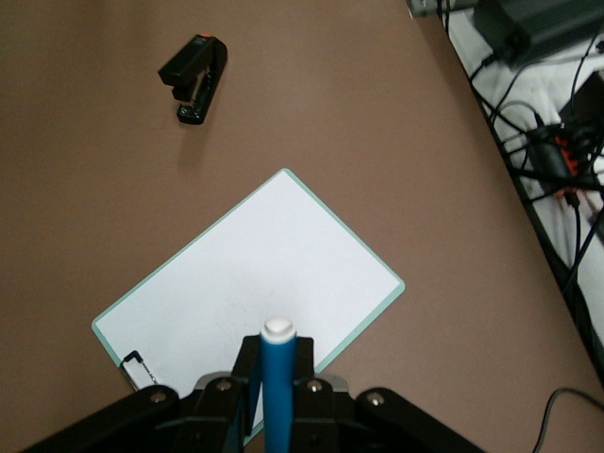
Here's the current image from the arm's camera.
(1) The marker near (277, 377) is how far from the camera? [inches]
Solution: Approx. 6.0 inches.
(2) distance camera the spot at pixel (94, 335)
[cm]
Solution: Approx. 42.6 centimeters.
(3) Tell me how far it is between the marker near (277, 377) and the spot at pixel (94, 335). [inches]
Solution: Approx. 14.5 inches.
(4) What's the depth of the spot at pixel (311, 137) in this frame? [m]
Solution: Approx. 0.512 meters.
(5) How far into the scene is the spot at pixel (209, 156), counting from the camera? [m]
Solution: Approx. 0.507 meters.
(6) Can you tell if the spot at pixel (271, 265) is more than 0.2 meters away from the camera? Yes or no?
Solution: Yes.
